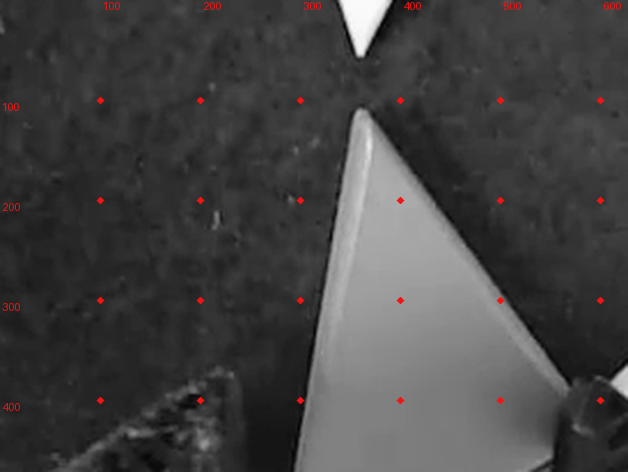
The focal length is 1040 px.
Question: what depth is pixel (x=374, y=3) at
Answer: About 11 centimetres.

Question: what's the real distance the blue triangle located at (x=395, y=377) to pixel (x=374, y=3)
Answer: About 4 centimetres.

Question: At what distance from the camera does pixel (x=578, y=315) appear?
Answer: About 13 centimetres.

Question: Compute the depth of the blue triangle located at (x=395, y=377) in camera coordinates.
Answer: About 12 centimetres.

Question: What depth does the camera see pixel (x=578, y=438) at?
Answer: About 11 centimetres.

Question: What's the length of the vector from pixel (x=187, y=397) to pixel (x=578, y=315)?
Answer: About 5 centimetres.

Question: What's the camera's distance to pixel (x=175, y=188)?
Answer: About 13 centimetres.

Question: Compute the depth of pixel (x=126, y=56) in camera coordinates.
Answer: About 12 centimetres.

